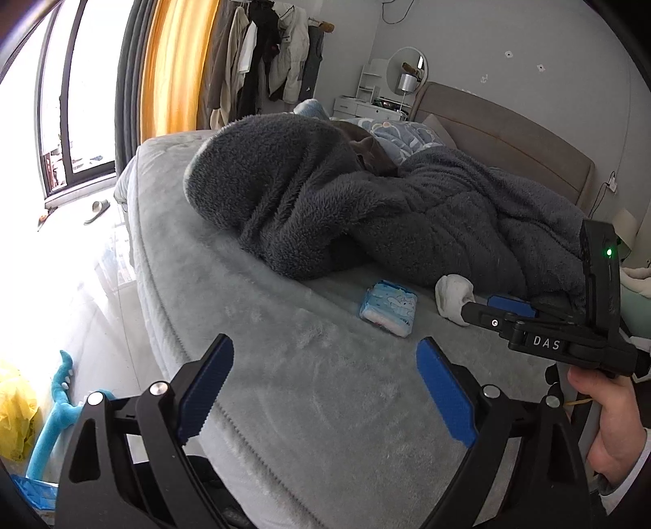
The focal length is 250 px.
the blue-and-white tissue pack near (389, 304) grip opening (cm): 6
